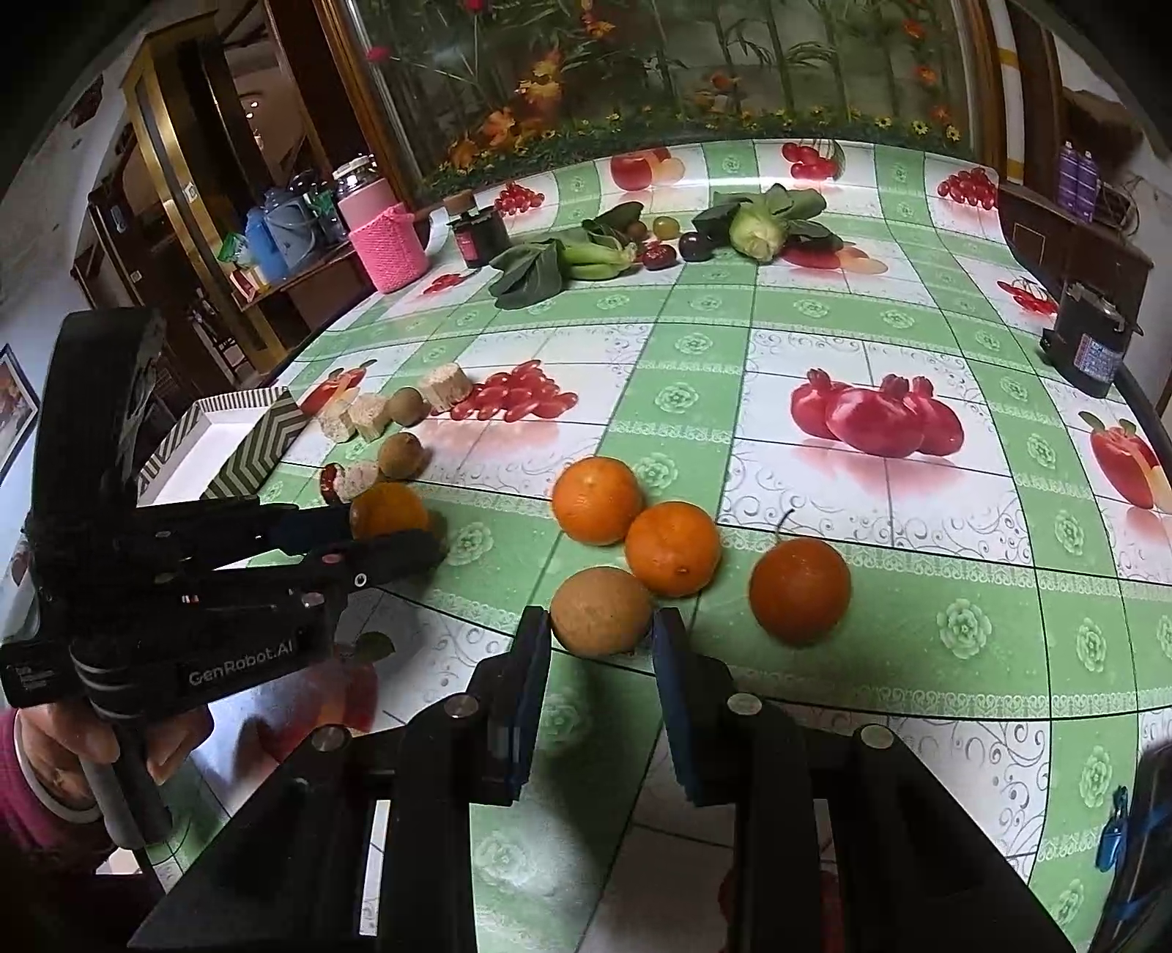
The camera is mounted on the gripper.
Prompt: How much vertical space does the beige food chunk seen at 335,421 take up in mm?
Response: 20 millimetres.

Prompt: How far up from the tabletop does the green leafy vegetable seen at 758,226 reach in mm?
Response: 41 millimetres.

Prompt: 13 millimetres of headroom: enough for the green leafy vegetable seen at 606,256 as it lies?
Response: No.

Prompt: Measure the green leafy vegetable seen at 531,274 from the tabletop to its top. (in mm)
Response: 35 millimetres.

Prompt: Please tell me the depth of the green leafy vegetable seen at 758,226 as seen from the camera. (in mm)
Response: 281 millimetres.

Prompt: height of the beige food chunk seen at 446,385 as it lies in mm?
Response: 18 millimetres.

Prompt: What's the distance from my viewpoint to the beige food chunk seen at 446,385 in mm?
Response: 246 millimetres.

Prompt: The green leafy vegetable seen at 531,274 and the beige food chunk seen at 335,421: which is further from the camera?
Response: The green leafy vegetable.

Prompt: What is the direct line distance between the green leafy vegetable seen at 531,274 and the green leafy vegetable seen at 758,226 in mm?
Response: 185 millimetres.

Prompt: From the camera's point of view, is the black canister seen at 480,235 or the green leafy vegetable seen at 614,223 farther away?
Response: The black canister.

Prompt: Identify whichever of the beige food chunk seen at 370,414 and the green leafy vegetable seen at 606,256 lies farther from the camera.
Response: The green leafy vegetable.

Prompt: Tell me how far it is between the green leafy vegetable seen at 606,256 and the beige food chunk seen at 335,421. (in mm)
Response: 232 millimetres.

